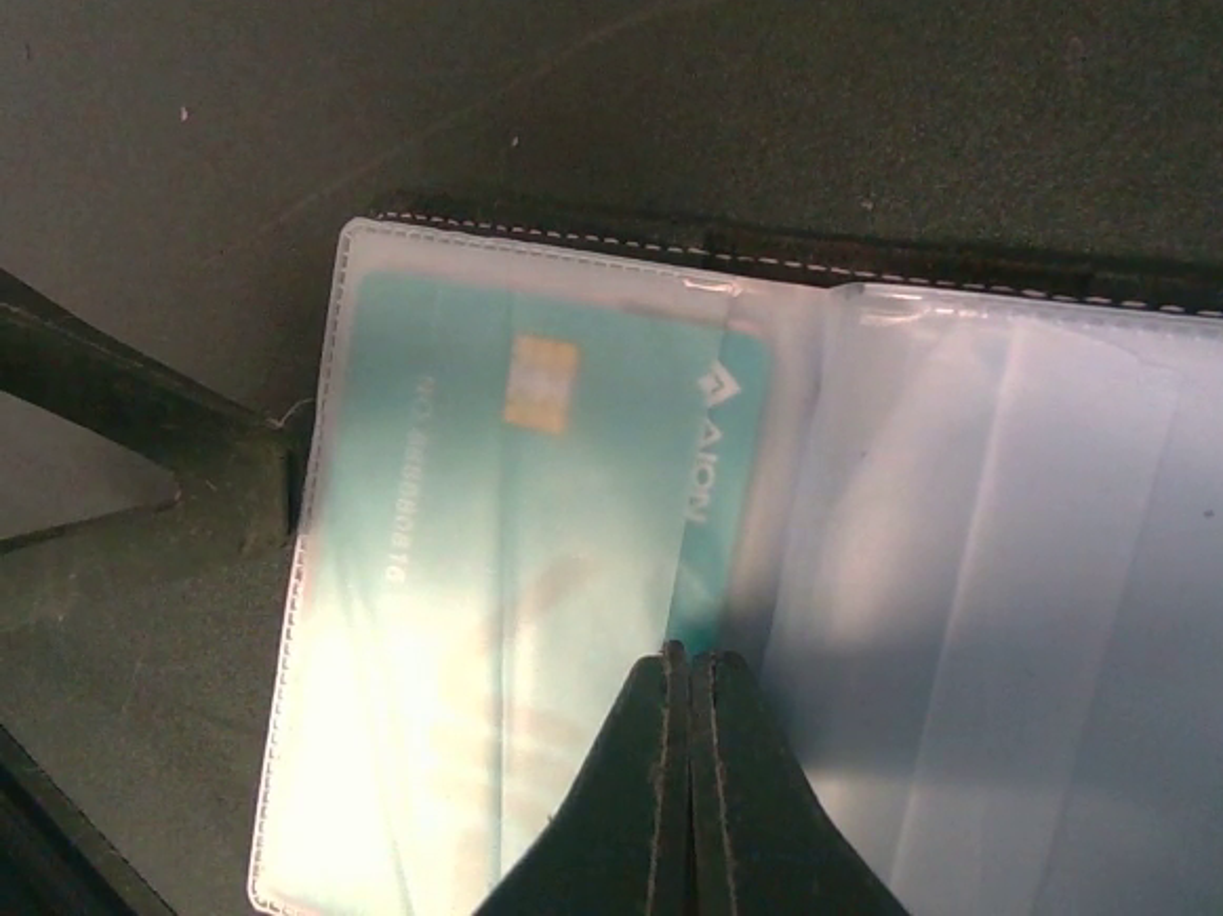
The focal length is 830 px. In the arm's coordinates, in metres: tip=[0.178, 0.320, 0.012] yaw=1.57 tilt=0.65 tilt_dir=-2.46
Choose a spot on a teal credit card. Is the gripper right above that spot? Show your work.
Teal credit card: pixel (535, 462)
Where the gripper would land: (707, 687)
Offset right in the picture ≈ -0.016 m
Offset up in the picture ≈ 0.027 m
Picture right, in the arm's axes = (cos(yaw), sin(yaw)) = (cos(1.57), sin(1.57)) = (0.001, 1.000)
Picture up, in the arm's axes = (-sin(yaw), cos(yaw)) = (-1.000, 0.001)
Move = offset right * picture right + offset up * picture up = -0.016 * (0.001, 1.000) + 0.027 * (-1.000, 0.001) = (-0.027, -0.016) m
Goal = tip + move = (0.178, 0.320) + (-0.027, -0.016) = (0.151, 0.304) m
Distance to move = sqrt((-0.027)^2 + (-0.016)^2) = 0.031 m
Lined up (within 0.02 m)? 0.031 >= 0.02, so no
